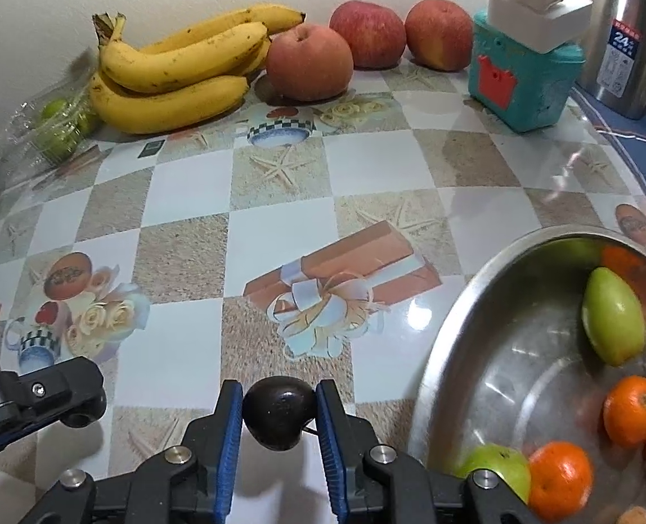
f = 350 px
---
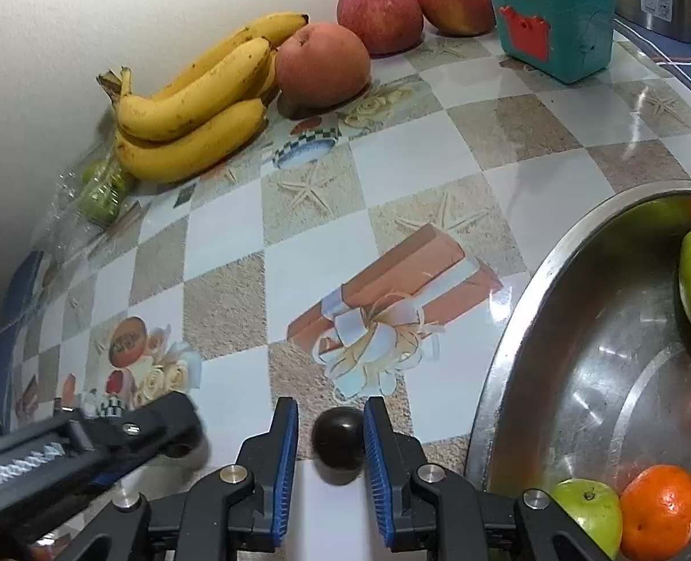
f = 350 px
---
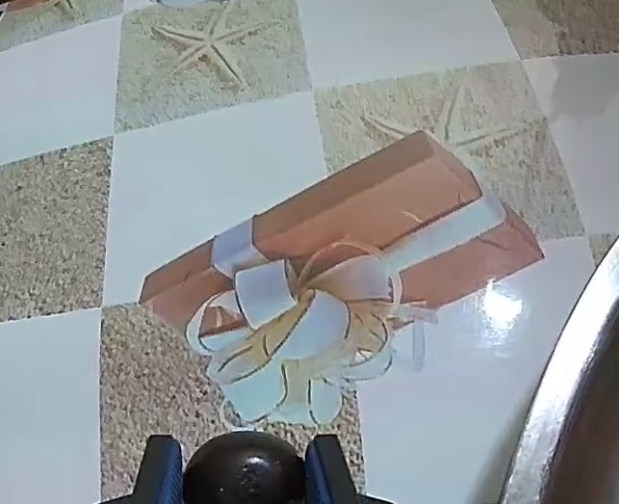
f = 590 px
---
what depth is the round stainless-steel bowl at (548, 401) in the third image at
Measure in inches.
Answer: 3.9 inches.
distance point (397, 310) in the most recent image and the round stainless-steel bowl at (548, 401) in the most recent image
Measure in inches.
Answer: Around 2.0 inches, point to point.
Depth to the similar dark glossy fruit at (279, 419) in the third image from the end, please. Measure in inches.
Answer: I'd say 4.2 inches.
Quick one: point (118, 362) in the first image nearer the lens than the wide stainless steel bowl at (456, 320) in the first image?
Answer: nope
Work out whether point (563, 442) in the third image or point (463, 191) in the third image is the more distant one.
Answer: Point (463, 191) in the third image is the farther one.
